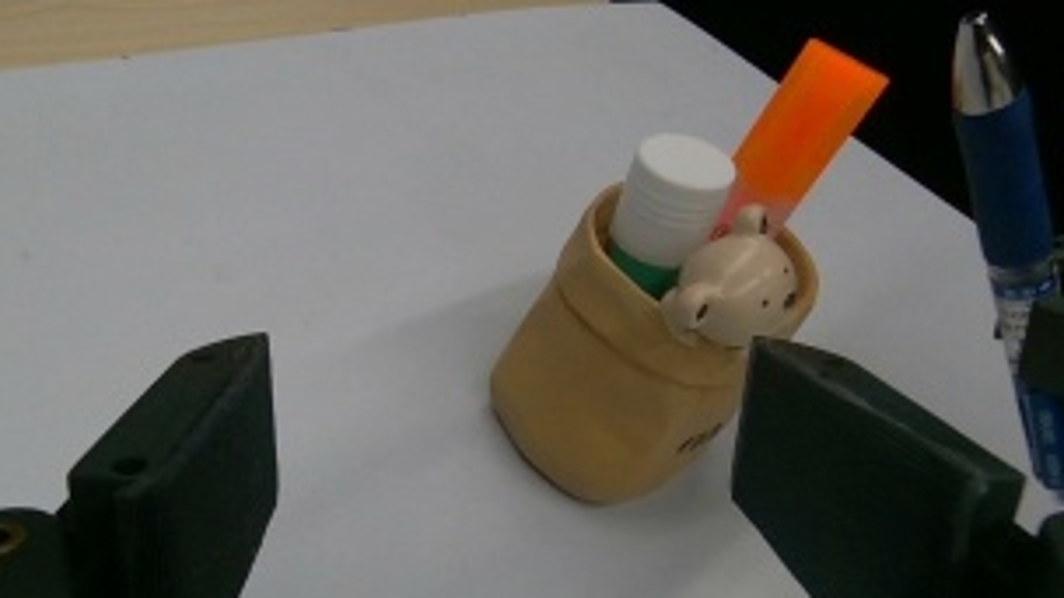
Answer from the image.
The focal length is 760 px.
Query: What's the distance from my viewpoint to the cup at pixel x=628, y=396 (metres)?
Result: About 0.212 metres from the camera.
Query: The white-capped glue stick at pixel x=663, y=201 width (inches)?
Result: Roughly 0.9 inches.
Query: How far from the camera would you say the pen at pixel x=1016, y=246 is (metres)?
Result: 0.150 metres from the camera.
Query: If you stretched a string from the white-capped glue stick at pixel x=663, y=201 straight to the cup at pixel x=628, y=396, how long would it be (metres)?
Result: They're about 0.055 metres apart.
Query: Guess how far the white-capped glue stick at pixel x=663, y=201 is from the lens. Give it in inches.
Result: Estimated at 7.4 inches.
